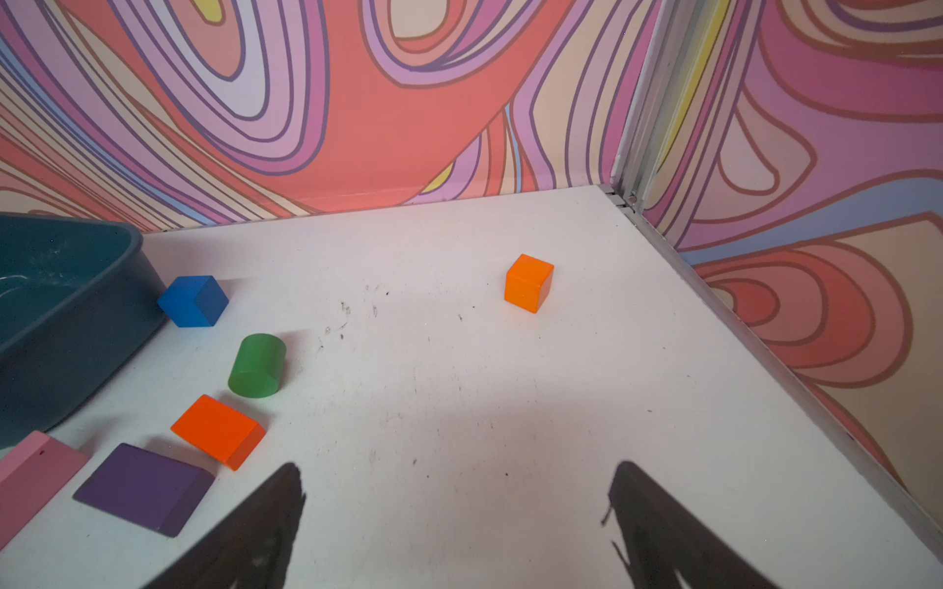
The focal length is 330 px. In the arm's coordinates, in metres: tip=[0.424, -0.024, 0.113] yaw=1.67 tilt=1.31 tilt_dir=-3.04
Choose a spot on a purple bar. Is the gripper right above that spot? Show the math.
Purple bar: at (145, 487)
Going straight down, the gripper lands at: (460, 572)
Error right in the image ≈ -0.177 m
Error up in the image ≈ 0.033 m
Image right, in the arm's axes = (cos(yaw), sin(yaw)) = (cos(1.67), sin(1.67)) = (-0.099, 0.995)
Image up, in the arm's axes = (-sin(yaw), cos(yaw)) = (-0.995, -0.099)
Move = error right * image right + error up * image up = -0.177 * (-0.099, 0.995) + 0.033 * (-0.995, -0.099) = (-0.015, -0.179) m
Goal = tip + move = (0.424, -0.024) + (-0.015, -0.179) = (0.409, -0.203) m
Distance to move = sqrt((-0.015)^2 + (-0.179)^2) = 0.180 m
Lined up (within 0.02 m)? 0.180 >= 0.02, so no
